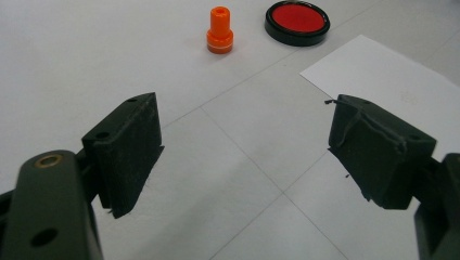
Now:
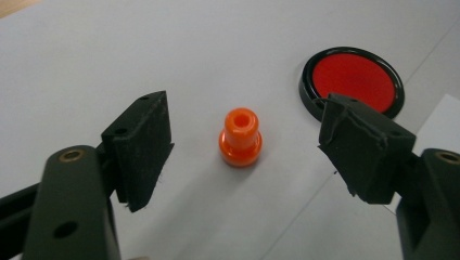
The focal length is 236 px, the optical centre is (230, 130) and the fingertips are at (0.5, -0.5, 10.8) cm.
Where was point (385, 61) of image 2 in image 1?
[321, 9]
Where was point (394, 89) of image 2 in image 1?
[324, 22]
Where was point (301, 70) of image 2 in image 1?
[265, 12]
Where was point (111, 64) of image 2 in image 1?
out of view
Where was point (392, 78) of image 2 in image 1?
[323, 17]
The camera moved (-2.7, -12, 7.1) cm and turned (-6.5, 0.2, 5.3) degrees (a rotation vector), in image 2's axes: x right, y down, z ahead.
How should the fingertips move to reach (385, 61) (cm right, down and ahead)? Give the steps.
In image 1: (321, 9)
Lens distortion: small
With the camera's turn undone = (321, 9) rotated by (6.5, -0.2, -5.3) degrees = (313, -36)
Disparity in y = -36 - 61 = -97 px
Pixels from centre = -36 - 130 = -166 px
Depth = (focal length · move down - pixels from centre · move ahead) / disparity = (236 · (-12) - (-166) · 7.1) / (-97) = (-2832 - (-1178.6)) / (-97) = -1653.4 / (-97) = 17.0 cm
Right of the camera = (x - centre x) · depth / focal length = (385 - 230) · 17.0 / 236 = 11.2 cm
Down from the camera = (y - centre y) · depth / focal length = (61 - 130) · 17.0 / 236 = -5.0 cm
Offset = (right, down, depth) - fingertips = (11.2, -5.0, 17.0) - (0.5, -0.5, 10.8) = (10.7, -4.5, 6.2) cm
Between the fingers? no
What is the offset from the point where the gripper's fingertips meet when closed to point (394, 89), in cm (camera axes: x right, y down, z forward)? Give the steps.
In image 1: (324, 22)
Lens distortion: small
With the camera's turn undone = (324, 22) rotated by (6.5, -0.2, -5.3) degrees = (317, -21)
Disparity in y = -21 - 89 = -110 px
Pixels from centre = -21 - 130 = -151 px
Depth = (focal length · move down - pixels from centre · move ahead) / disparity = (236 · (-12) - (-151) · 7.1) / (-110) = (-2832 - (-1072.1)) / (-110) = -1759.9 / (-110) = 16.0 cm
Right of the camera = (x - centre x) · depth / focal length = (394 - 230) · 16.0 / 236 = 11.1 cm
Down from the camera = (y - centre y) · depth / focal length = (89 - 130) · 16.0 / 236 = -2.8 cm
Offset = (right, down, depth) - fingertips = (11.1, -2.8, 16.0) - (0.5, -0.5, 10.8) = (10.6, -2.3, 5.2) cm
Between the fingers? no
